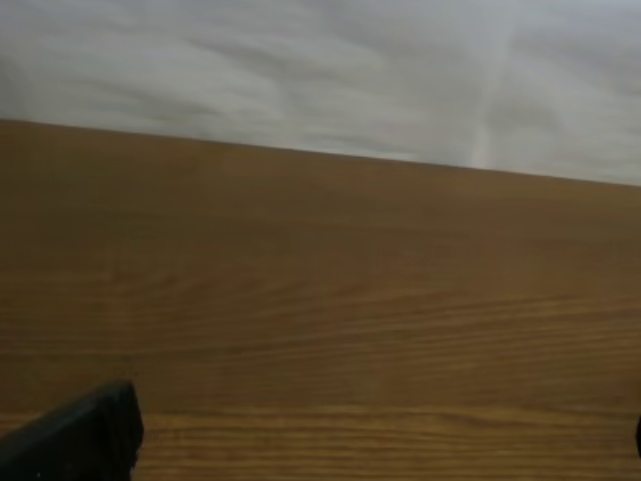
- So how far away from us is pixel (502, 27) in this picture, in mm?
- 560 millimeters.
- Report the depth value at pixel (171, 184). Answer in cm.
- 51.6 centimeters.
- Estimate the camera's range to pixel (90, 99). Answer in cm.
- 59.3 centimeters.
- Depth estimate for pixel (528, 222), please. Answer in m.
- 0.542 meters.
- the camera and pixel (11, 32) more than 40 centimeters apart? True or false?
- True.
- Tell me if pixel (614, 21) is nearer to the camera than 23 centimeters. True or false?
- False.
